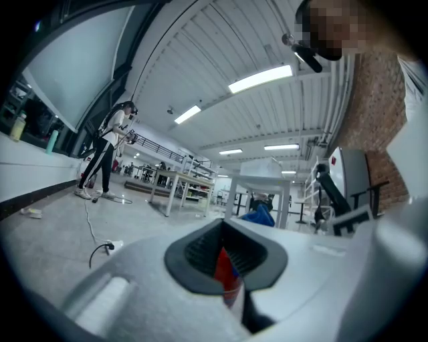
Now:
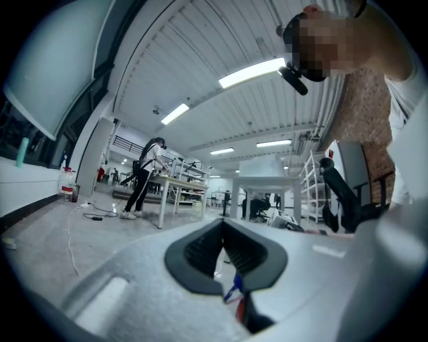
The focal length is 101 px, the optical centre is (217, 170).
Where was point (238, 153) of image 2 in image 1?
[246, 154]
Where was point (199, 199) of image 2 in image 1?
[205, 196]
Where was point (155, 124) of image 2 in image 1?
[168, 123]
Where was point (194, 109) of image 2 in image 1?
[206, 111]
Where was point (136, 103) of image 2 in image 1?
[152, 103]
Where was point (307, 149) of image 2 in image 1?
[315, 155]
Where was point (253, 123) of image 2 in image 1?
[262, 127]
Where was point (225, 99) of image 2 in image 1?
[234, 103]
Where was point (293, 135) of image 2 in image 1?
[301, 140]
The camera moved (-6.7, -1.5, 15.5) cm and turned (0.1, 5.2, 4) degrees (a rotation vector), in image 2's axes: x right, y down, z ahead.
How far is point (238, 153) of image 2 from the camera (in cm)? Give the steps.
Same point in image 1: (246, 154)
Lens distortion: small
Without the rotation = (246, 154) rotated by (-0.1, -5.2, -4) degrees = (235, 153)
Disparity in x = 235 - 238 = -3 px, too small to triangulate
Depth by eye ~ 463.9 cm
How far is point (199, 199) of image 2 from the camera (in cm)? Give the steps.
Same point in image 1: (205, 196)
Lens distortion: small
Without the rotation = (205, 196) rotated by (-0.1, -5.2, -4) degrees = (197, 198)
Disparity in x = 197 - 199 = -2 px, too small to triangulate
Depth by eye ~ 461.8 cm
